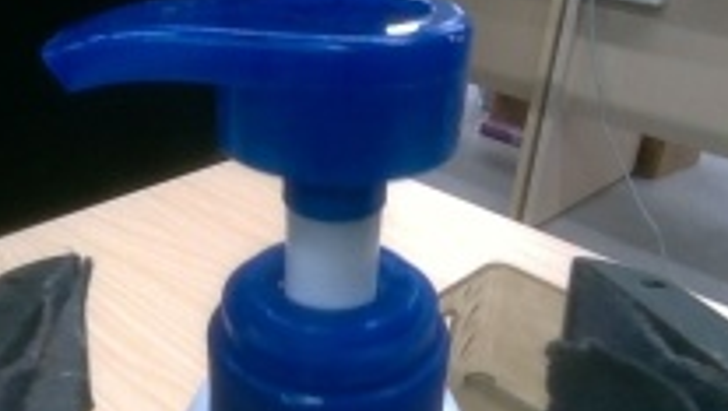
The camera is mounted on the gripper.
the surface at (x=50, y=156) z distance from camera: 140 centimetres
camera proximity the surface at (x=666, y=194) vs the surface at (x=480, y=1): The surface at (x=480, y=1)
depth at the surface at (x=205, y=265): 54 centimetres
